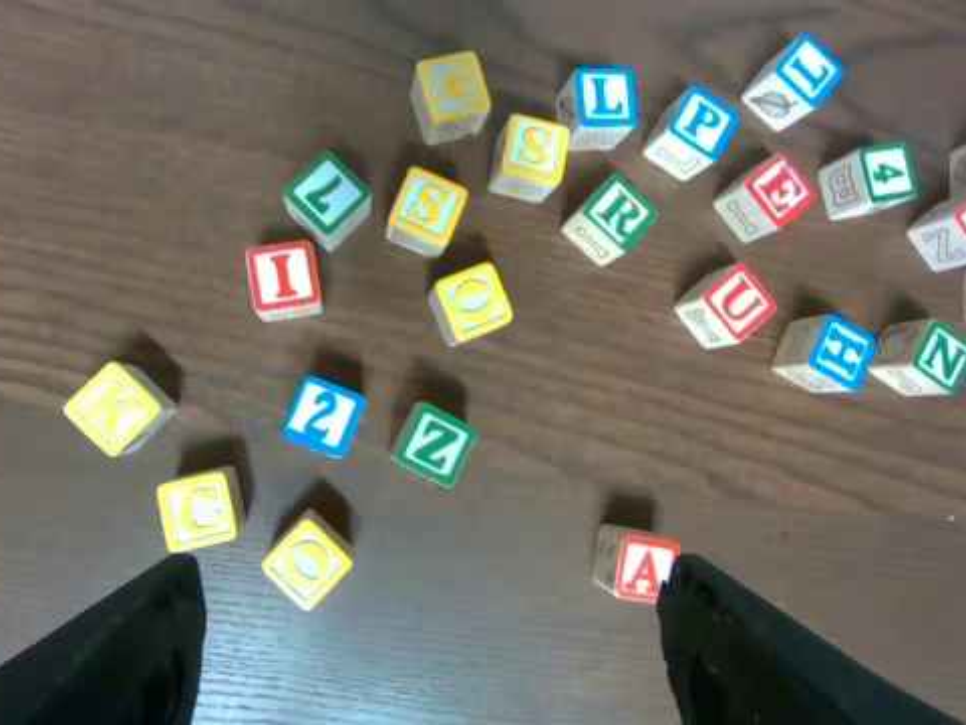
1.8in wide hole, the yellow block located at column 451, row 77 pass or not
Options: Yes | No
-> Yes
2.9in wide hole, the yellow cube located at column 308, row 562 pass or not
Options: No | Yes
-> Yes
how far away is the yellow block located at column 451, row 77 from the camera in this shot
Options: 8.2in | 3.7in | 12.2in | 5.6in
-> 12.2in
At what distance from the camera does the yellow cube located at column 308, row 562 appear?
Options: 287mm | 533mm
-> 287mm
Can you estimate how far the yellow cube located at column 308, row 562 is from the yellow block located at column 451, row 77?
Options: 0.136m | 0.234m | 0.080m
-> 0.234m
